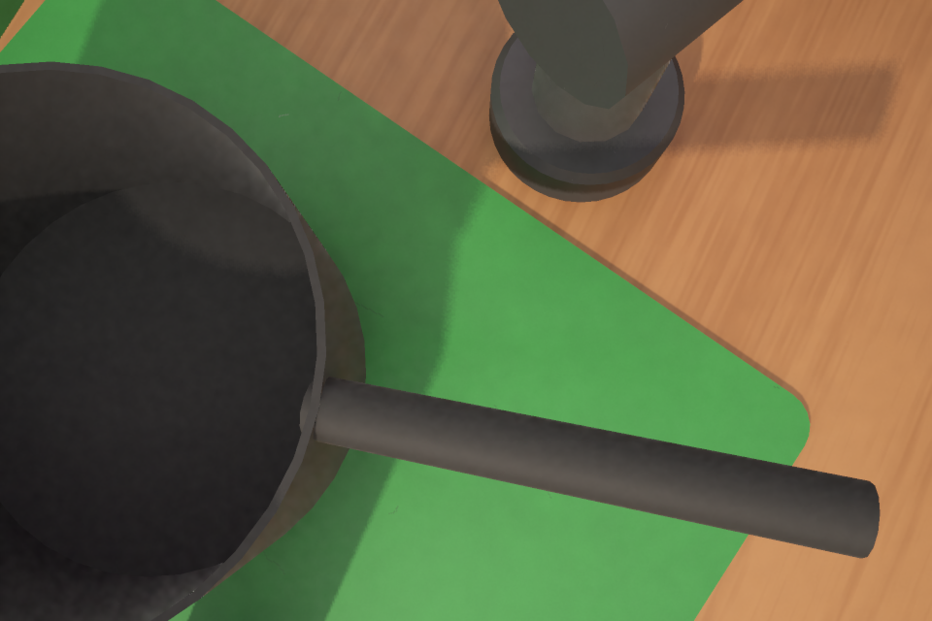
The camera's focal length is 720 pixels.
Prompt: Looking at this photo, what's the depth of the point at column 367, row 435?
Response: It's about 22.9 centimetres away.

Prompt: Checking: how far is the point at column 565, row 571 from the point at column 781, row 551?
Response: About 10.2 centimetres.

Prompt: Compute the depth of the point at column 828, row 154 in camera coordinates.
Response: Roughly 36.7 centimetres from the viewpoint.

Prompt: distance from camera to the point at column 565, row 571?
Response: About 33.5 centimetres from the camera.

Prompt: How far does the point at column 631, row 523 sit from the point at column 828, row 154?
Response: Roughly 21.1 centimetres.

